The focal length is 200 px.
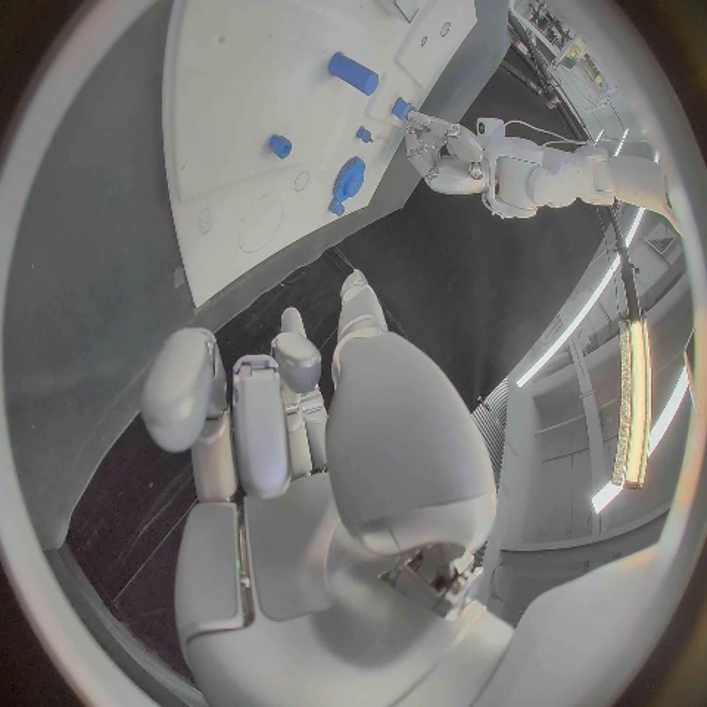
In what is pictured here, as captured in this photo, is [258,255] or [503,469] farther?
[503,469]

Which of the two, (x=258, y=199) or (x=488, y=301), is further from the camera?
(x=488, y=301)

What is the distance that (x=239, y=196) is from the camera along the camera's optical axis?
0.462 feet

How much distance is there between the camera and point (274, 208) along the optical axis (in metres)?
0.19

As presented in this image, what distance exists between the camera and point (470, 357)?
91.3 centimetres

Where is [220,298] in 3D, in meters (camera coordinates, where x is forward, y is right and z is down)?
(0.219, -0.162, -0.055)

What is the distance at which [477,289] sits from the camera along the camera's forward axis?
776 mm

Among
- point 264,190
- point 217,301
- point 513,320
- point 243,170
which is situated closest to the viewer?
point 243,170

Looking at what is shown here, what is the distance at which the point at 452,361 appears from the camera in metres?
0.96

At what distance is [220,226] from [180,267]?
4.8 cm

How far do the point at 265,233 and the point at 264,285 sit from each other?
0.10 meters

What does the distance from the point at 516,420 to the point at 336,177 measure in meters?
2.42

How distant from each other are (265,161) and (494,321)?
1023mm

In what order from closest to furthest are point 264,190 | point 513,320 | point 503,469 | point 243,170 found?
point 243,170
point 264,190
point 513,320
point 503,469

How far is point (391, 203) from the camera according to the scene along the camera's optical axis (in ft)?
1.81

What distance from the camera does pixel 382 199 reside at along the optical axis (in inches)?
18.26

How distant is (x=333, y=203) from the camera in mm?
280

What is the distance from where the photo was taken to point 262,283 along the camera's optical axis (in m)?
0.29

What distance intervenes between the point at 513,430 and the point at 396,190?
215.6 cm

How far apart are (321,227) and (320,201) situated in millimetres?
70

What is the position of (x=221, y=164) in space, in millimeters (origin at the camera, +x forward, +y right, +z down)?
(102, -91, -110)

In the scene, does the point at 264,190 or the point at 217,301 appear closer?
the point at 264,190

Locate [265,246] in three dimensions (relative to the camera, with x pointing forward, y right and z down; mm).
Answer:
(230, -105, -109)
